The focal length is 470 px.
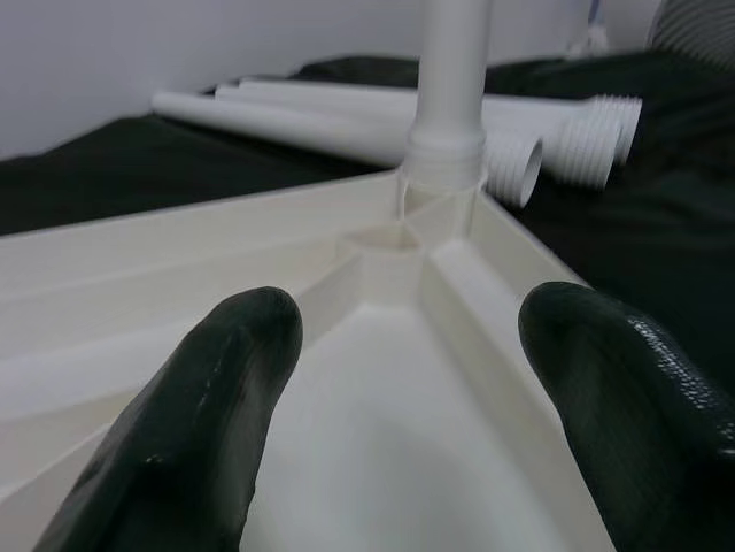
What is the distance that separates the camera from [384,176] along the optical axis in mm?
266

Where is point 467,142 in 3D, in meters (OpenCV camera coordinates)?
(0.056, -0.078, 0.273)

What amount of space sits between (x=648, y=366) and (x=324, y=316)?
6.43 inches

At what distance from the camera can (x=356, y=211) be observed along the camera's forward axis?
0.259m

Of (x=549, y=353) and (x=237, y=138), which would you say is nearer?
(x=549, y=353)

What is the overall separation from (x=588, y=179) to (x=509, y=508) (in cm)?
26.2

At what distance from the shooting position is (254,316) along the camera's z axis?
0.263 ft

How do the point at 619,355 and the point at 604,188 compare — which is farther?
the point at 604,188

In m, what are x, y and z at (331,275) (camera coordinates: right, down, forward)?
(-0.019, 0.000, 0.219)

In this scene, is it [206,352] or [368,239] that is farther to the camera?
[368,239]

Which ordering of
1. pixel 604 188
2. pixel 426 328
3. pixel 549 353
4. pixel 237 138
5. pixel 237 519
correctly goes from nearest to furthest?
pixel 237 519 → pixel 549 353 → pixel 426 328 → pixel 604 188 → pixel 237 138

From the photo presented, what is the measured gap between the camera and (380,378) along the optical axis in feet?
0.631

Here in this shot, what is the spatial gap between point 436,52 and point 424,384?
0.581ft

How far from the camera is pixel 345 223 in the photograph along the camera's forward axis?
10.08 inches

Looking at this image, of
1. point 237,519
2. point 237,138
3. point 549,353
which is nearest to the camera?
point 237,519

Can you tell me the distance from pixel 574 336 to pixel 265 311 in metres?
0.055

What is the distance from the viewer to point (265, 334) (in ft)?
0.267

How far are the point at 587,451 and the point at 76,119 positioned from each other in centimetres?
52.0

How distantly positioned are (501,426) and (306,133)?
1.028ft

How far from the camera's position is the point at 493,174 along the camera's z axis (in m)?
0.317

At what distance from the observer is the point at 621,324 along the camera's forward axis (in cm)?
7.3

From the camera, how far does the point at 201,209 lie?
25.0 centimetres

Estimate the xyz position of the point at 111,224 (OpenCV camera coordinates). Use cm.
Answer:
(-13.5, -2.6, 24.1)
